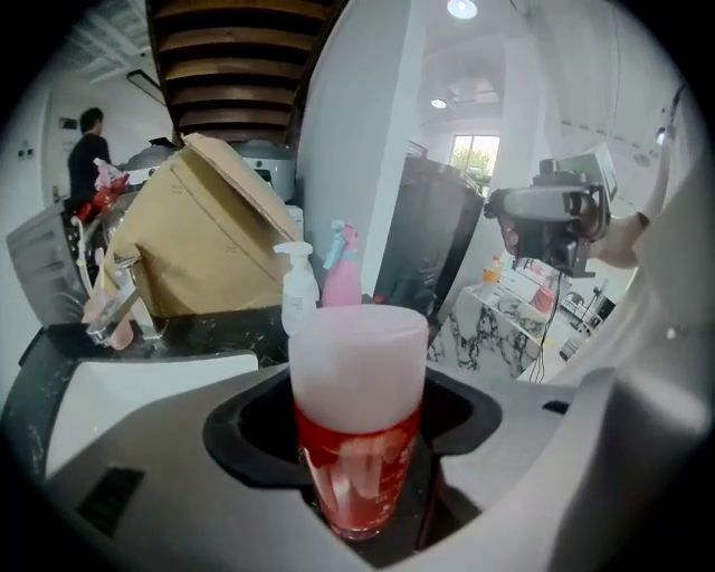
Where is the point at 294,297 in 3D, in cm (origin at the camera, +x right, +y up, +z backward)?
(-9.3, -2.2, -24.4)

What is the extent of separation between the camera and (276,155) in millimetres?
922

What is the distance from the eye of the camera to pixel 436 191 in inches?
29.09

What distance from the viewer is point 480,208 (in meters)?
0.997

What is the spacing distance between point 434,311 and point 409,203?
96.2 centimetres

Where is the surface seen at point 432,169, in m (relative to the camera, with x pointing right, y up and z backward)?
(0.358, 0.533, -0.659)

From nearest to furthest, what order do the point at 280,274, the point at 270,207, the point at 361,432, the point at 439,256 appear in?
the point at 361,432 → the point at 270,207 → the point at 280,274 → the point at 439,256

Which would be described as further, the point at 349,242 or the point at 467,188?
the point at 467,188

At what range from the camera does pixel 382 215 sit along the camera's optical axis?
60.9cm

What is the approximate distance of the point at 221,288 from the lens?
0.280 meters

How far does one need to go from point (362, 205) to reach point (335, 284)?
45.9 cm

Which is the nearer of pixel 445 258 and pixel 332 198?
pixel 332 198

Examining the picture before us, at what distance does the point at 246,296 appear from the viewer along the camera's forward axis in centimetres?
31.7

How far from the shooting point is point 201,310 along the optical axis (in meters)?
0.287

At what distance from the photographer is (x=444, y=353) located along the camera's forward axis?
34.16 inches

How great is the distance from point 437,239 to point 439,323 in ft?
2.471

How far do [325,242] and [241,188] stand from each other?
89.8cm

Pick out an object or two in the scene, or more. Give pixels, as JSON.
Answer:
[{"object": "bottle", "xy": [360, 425]}, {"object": "person", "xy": [84, 151]}]
